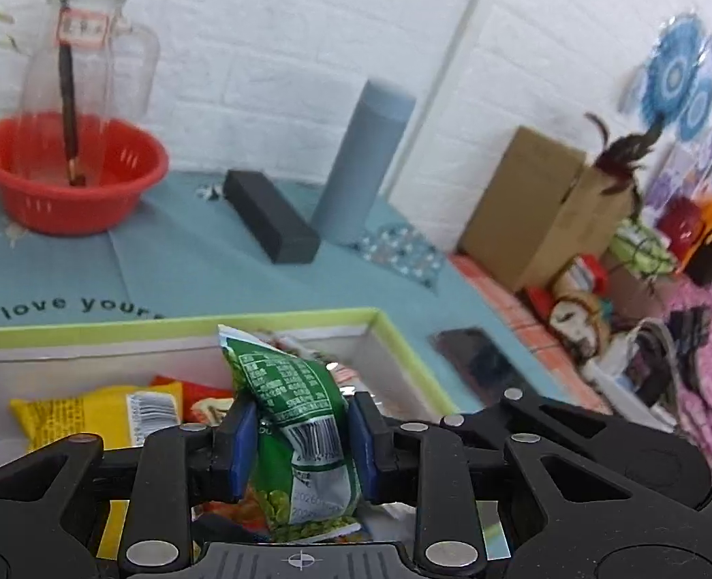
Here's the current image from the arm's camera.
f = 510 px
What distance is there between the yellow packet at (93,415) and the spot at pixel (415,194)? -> 671 millimetres.
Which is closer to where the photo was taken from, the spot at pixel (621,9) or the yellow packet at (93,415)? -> The yellow packet at (93,415).
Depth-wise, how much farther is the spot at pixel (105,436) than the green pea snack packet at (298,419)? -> 72 millimetres.
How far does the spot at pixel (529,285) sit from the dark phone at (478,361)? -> 424 millimetres.
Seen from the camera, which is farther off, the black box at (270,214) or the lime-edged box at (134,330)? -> The black box.
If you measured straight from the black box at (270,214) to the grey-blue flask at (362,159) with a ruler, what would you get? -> 115 millimetres.
